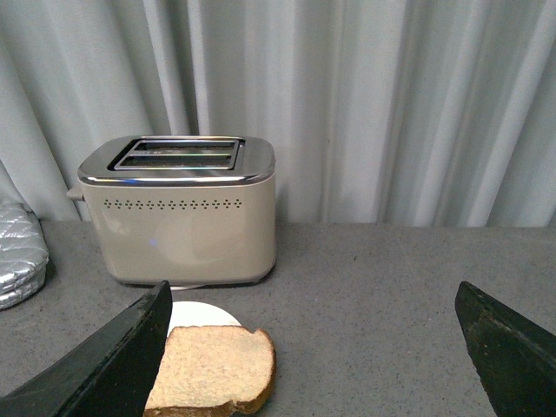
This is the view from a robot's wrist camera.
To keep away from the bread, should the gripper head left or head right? Right.
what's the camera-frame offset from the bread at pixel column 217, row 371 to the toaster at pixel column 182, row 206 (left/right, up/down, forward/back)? 54 mm left, 175 mm up, 63 mm forward.
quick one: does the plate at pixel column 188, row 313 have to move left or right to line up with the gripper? Right.
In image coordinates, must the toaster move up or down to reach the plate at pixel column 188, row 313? Down.
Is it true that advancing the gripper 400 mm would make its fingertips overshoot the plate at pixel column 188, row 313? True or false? True.
